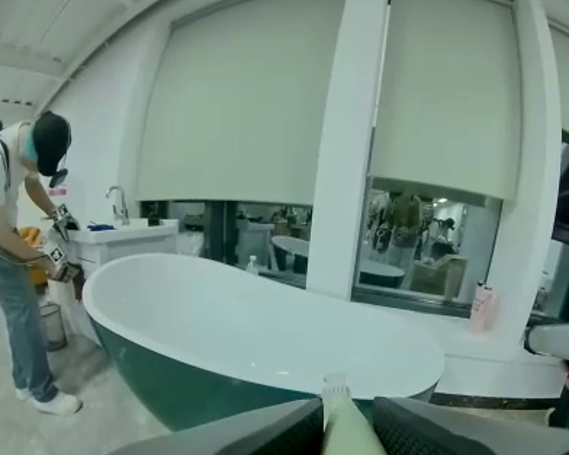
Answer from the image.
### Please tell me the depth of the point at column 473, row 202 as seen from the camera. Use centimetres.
98 cm

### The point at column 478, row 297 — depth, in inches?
28 in

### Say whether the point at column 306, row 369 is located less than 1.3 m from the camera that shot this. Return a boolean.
true

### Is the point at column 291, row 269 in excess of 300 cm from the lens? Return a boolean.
false

